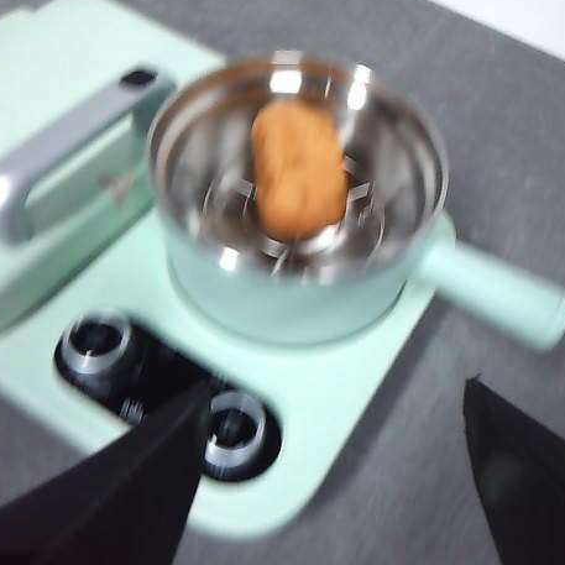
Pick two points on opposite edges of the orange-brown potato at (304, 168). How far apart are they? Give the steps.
Real size ≈ 4.9 cm
Edge pixels: (254, 174), (344, 165)
Apparent size = √((344 − 254)² + (174 − 165)²) = 90 px
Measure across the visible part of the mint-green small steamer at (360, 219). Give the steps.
Real size ≈ 15.1 cm
Edge pixels: (358, 329), (363, 66)
Apparent size = √((363 − 358)² + (329 − 66)²) = 263 px
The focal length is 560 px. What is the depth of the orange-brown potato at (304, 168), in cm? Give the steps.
Depth = focal length × real size / apparent size = 560 × 4.9 / 90 = 30.5 cm
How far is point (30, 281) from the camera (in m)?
0.30
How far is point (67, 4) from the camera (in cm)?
40.4
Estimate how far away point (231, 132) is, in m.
0.32
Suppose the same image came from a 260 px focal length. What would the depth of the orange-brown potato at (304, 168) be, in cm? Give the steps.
Depth = focal length × real size / apparent size = 260 × 4.9 / 90 = 14.2 cm
